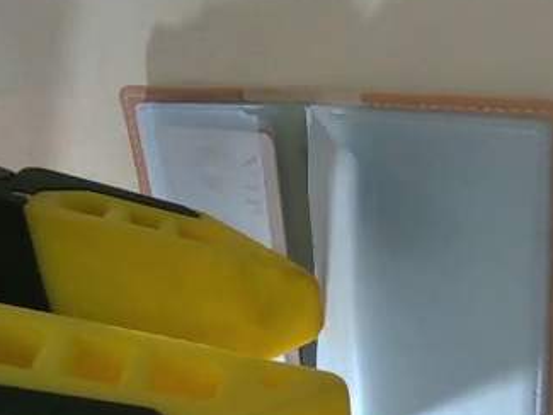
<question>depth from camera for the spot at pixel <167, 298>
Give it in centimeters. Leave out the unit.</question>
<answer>14.4</answer>
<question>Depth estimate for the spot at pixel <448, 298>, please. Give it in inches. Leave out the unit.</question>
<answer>5.3</answer>
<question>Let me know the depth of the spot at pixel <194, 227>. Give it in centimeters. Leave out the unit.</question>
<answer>15.2</answer>
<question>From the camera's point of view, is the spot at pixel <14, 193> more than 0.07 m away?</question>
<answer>yes</answer>
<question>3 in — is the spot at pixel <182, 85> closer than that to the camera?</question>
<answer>no</answer>
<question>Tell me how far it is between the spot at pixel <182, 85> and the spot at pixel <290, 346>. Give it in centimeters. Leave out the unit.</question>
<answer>9.3</answer>
